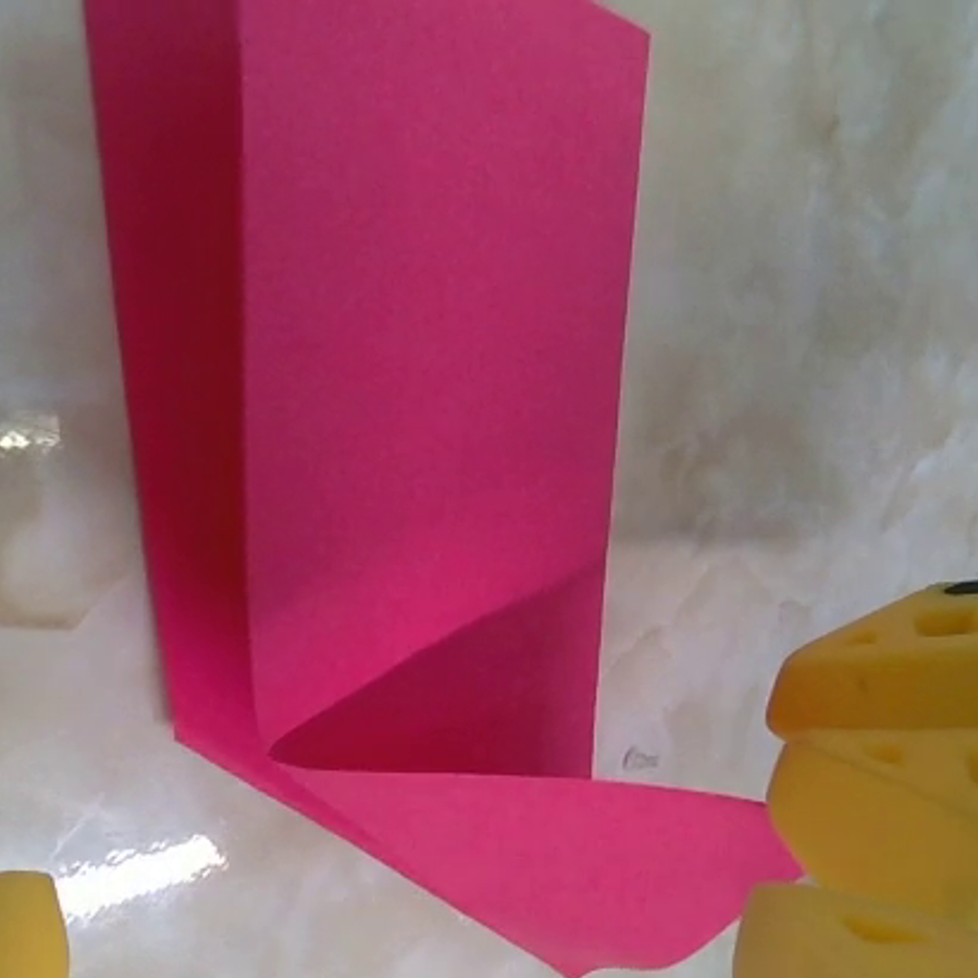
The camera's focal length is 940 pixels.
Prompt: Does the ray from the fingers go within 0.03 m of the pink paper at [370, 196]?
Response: No.

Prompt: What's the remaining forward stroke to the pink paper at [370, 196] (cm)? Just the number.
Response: 7.6

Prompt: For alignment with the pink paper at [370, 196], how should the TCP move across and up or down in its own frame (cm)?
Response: left 0.5, up 6.2

